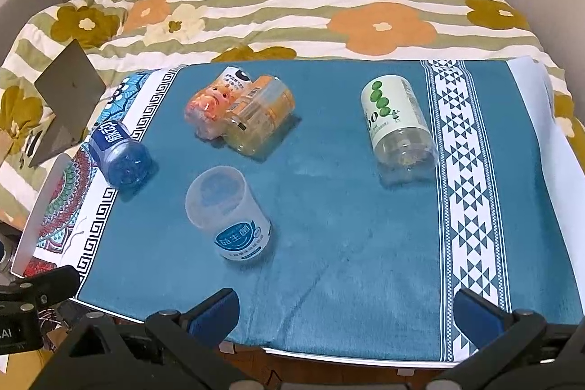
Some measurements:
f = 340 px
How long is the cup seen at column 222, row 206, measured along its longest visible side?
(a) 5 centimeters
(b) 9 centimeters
b
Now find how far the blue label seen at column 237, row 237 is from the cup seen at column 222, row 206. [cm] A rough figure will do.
3 centimeters
